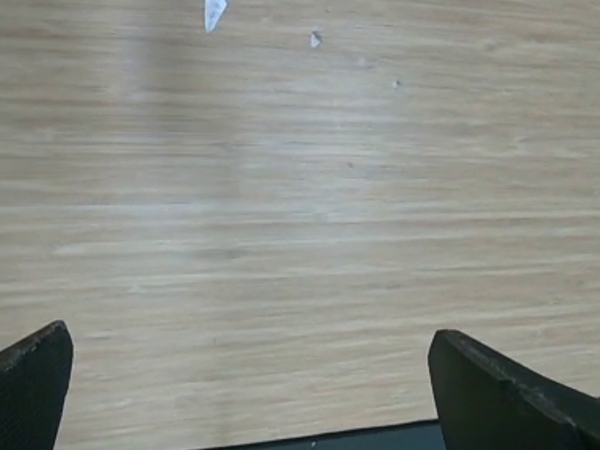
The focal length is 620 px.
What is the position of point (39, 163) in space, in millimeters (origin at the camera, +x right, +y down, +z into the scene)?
(-109, -26, 253)

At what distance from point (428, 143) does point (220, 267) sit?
0.120 meters

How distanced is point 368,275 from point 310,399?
7.8 cm

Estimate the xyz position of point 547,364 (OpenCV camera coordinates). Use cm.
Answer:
(15.6, 8.8, 39.0)

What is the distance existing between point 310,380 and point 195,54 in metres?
0.180

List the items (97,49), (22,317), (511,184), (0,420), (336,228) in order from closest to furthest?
1. (0,420)
2. (97,49)
3. (22,317)
4. (336,228)
5. (511,184)

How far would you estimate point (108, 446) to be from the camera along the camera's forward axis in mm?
306

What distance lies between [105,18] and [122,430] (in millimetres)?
198

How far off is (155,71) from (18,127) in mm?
61

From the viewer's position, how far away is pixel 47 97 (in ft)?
0.810

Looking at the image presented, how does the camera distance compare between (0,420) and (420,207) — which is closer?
(0,420)

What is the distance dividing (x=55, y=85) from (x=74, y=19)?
0.027m

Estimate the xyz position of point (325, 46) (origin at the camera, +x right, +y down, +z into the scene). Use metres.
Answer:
(0.011, -0.079, 0.278)

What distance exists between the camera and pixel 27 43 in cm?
23.8

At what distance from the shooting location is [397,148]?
0.306 m

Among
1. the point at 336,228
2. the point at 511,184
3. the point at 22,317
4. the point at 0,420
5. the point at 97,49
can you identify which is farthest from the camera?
the point at 511,184

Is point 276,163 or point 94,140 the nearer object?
point 94,140

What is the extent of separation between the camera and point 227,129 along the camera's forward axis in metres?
0.275

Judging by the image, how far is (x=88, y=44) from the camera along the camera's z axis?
0.246 meters

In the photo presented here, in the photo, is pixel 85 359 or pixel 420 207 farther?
pixel 420 207

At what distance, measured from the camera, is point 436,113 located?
0.307 metres

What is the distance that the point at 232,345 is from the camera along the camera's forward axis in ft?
1.020

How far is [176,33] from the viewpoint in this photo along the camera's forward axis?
0.256 m
